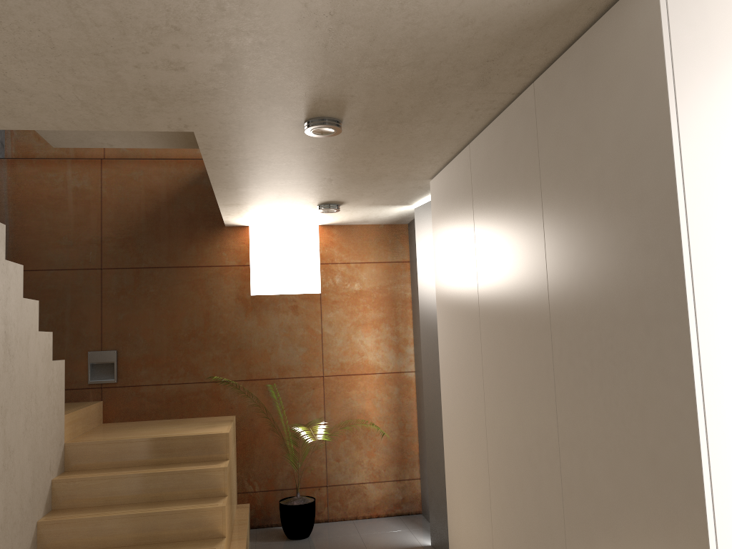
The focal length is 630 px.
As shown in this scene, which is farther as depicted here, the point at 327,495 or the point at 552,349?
the point at 327,495

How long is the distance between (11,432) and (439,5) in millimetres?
2951

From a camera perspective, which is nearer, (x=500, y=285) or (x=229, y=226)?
(x=500, y=285)

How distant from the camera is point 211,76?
237 centimetres

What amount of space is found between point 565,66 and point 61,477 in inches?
145

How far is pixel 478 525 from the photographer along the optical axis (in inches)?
130

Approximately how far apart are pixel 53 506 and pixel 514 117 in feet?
11.4

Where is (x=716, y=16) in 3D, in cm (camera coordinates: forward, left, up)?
(174, -96, 71)

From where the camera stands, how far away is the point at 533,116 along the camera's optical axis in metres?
2.52

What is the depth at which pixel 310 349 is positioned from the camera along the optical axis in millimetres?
5441

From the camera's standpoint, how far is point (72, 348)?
514 centimetres

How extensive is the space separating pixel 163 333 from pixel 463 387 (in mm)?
2840

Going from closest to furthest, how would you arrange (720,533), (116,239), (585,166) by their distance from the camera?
1. (720,533)
2. (585,166)
3. (116,239)

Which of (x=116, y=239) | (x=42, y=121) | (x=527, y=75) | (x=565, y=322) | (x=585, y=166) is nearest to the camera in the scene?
(x=585, y=166)

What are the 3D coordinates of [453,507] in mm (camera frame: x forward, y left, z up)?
(3744, -517, -1378)

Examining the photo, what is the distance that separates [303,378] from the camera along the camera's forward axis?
17.7 ft

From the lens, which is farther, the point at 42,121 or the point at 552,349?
the point at 42,121

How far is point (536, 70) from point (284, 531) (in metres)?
3.93

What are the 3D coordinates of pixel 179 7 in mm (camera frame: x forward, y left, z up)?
(1874, 551, 789)

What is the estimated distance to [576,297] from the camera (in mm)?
2212

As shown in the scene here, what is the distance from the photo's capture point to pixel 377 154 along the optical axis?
3468mm

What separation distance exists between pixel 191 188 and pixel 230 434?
2160mm

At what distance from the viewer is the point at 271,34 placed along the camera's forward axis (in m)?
2.06
